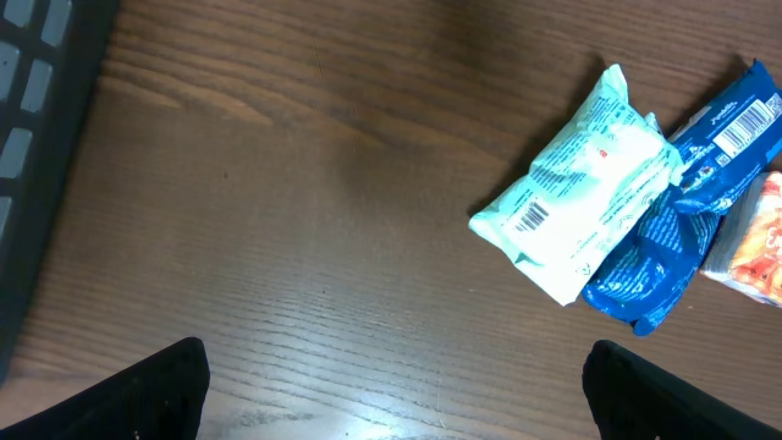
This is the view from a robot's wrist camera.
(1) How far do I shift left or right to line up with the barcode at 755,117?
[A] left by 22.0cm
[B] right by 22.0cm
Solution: [B]
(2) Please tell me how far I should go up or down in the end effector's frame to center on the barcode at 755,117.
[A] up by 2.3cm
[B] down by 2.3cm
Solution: [A]
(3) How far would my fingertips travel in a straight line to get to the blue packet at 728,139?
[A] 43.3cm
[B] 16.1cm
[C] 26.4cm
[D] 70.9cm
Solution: [C]
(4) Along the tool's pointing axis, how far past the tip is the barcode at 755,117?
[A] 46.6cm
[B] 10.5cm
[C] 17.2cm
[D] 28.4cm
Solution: [C]
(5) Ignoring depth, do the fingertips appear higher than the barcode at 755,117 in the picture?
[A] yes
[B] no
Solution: [B]
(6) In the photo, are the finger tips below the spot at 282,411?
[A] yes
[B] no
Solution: [B]
